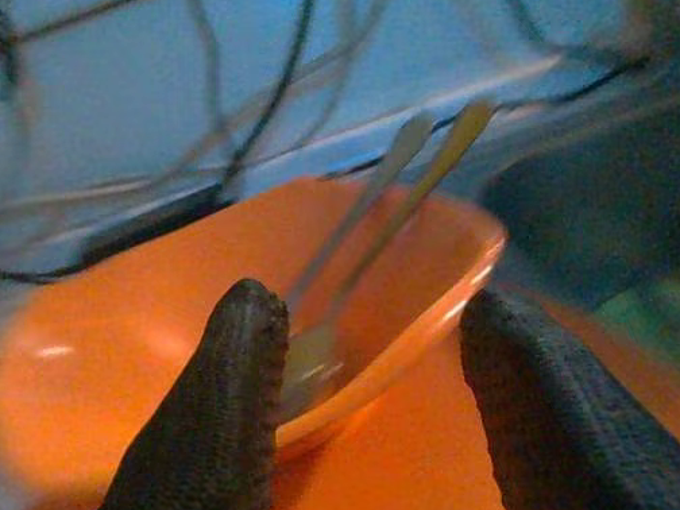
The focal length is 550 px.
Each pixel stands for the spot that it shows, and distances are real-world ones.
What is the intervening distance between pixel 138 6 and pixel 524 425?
17.74 inches

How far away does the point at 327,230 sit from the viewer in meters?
0.256

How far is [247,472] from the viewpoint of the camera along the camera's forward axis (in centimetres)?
6.4

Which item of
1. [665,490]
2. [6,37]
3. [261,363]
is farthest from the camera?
[6,37]

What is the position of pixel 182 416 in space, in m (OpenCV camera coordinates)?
(-0.019, 0.020, 0.066)

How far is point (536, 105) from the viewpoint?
1.585 ft

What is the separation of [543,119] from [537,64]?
0.059 meters

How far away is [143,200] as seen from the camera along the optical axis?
485 mm

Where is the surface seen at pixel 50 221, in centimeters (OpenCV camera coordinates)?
(-26.2, -3.0, 48.7)

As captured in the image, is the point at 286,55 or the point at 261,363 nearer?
the point at 261,363

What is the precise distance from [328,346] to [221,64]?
31.6cm

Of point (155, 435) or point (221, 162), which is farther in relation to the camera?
point (221, 162)

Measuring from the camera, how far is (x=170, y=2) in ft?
1.397

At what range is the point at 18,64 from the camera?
0.433 metres

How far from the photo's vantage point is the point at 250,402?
70 millimetres

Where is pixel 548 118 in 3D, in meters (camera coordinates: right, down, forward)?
(0.172, -0.112, 0.454)

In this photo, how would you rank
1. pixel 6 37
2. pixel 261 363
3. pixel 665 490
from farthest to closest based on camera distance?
1. pixel 6 37
2. pixel 261 363
3. pixel 665 490

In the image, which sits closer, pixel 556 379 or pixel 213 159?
pixel 556 379

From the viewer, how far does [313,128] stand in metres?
0.488

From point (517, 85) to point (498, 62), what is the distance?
0.085 ft

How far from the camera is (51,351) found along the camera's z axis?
0.227 m

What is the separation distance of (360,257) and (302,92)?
0.908ft

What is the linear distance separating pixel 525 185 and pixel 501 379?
35.8 cm
